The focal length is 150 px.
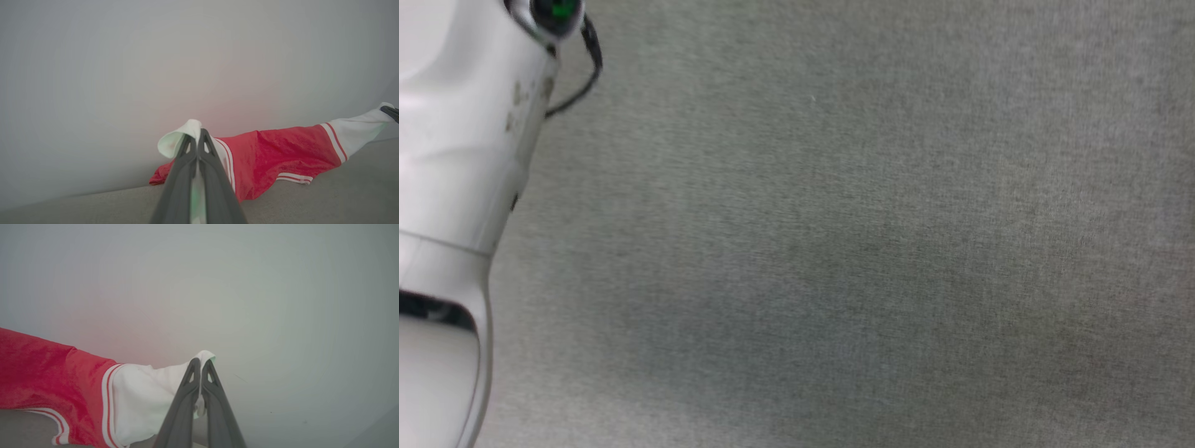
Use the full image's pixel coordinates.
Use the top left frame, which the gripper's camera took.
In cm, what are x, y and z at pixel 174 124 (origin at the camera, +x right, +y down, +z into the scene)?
(-4.7, 3.4, 29.6)

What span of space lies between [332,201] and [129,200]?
12.29 inches

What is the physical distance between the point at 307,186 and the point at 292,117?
0.17 meters

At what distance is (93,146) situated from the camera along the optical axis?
0.28 metres

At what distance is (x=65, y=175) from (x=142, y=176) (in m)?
0.15

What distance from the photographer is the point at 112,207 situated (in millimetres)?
219

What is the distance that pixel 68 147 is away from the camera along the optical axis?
27.8cm

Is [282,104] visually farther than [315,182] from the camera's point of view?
Yes

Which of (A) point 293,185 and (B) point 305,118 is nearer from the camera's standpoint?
(A) point 293,185

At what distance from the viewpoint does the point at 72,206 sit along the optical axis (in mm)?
224

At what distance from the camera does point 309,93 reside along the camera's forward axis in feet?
1.13

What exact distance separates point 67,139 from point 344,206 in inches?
18.71

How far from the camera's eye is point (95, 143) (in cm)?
28.1

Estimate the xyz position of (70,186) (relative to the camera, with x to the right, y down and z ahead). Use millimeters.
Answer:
(-263, 163, 301)

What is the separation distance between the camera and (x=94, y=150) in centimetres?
28.3

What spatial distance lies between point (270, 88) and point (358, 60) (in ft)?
0.86

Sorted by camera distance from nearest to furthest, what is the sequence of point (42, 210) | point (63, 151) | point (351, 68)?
point (42, 210) → point (63, 151) → point (351, 68)

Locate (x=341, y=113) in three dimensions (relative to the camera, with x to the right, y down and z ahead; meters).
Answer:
(0.397, 0.019, 0.410)

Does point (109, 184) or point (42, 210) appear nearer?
point (42, 210)

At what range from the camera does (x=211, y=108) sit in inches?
12.02

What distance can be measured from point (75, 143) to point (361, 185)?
1.687 ft

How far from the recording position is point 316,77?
0.34 metres

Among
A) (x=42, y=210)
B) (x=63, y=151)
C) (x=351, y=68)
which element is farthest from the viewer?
(x=351, y=68)
